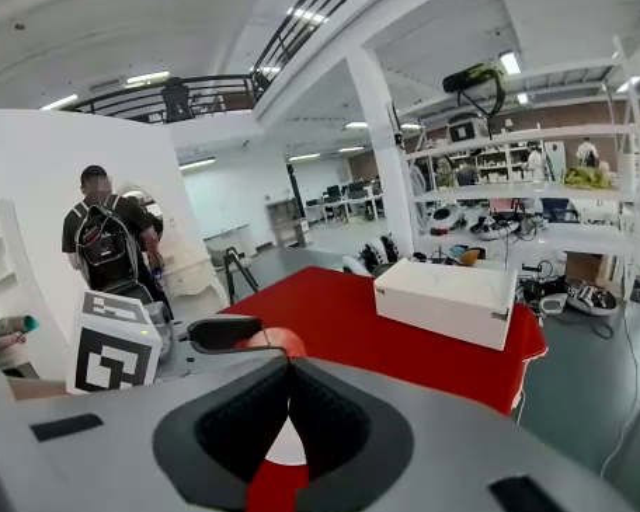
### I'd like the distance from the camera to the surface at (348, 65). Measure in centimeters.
177.9 cm

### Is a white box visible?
yep

